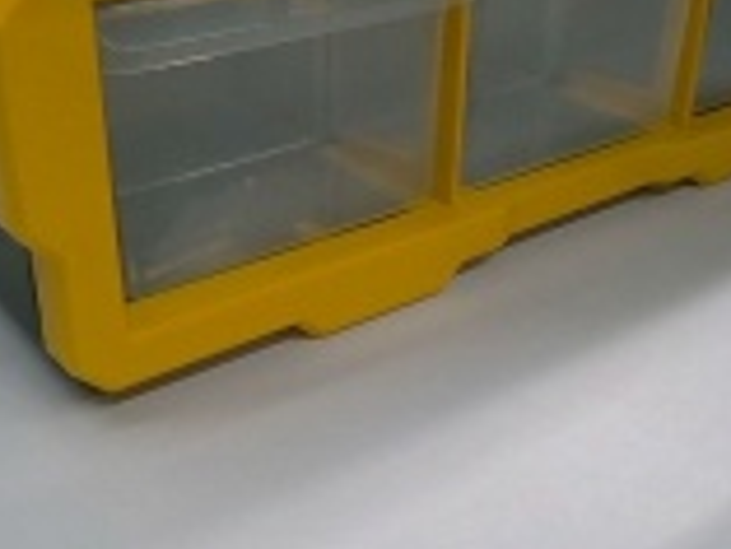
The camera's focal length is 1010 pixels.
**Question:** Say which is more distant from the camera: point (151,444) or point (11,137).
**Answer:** Point (151,444)

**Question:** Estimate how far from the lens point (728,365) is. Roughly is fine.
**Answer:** 299mm

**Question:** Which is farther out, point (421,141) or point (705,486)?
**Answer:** Point (421,141)

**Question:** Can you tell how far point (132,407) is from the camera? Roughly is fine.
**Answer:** 270mm

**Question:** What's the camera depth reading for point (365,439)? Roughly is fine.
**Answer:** 262mm

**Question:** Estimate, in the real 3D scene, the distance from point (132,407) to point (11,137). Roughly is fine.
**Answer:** 87mm

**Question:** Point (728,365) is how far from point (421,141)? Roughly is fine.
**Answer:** 112mm

